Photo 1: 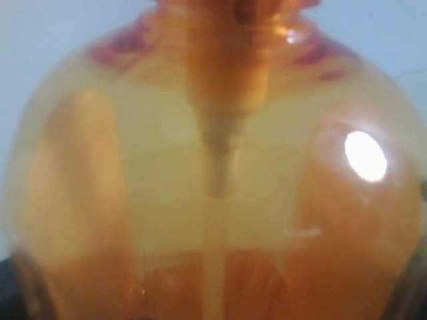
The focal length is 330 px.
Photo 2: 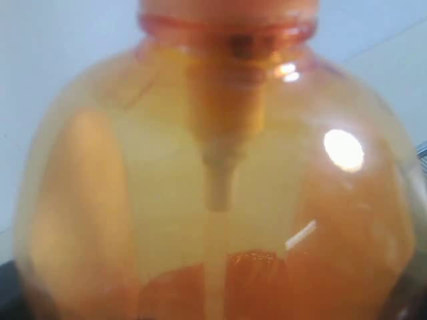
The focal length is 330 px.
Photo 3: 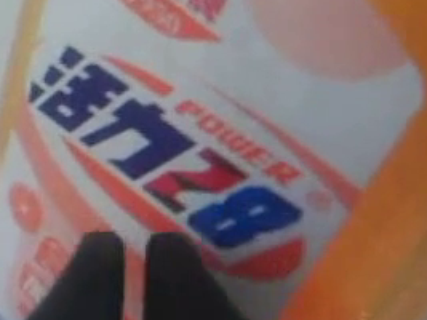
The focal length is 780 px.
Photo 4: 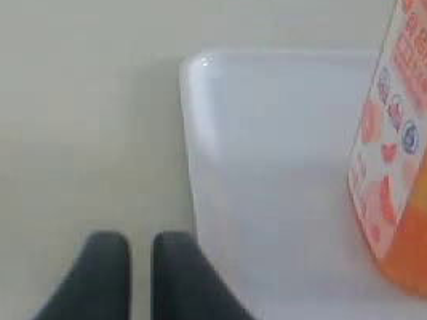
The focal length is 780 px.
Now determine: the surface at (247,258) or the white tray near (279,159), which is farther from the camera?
white tray near (279,159)

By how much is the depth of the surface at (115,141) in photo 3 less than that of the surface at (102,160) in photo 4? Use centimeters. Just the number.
27.8

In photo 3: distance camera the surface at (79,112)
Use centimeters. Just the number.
14.0

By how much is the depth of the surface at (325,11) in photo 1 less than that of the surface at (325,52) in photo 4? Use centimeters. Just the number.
12.1

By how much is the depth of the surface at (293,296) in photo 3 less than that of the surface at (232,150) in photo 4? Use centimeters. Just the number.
30.0

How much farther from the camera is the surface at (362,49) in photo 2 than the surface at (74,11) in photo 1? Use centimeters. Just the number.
8.5

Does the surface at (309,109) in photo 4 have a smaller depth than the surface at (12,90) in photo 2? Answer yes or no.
no

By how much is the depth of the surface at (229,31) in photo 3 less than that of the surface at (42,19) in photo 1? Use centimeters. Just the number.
24.7

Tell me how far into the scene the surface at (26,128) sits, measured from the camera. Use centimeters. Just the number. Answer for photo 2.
37.3

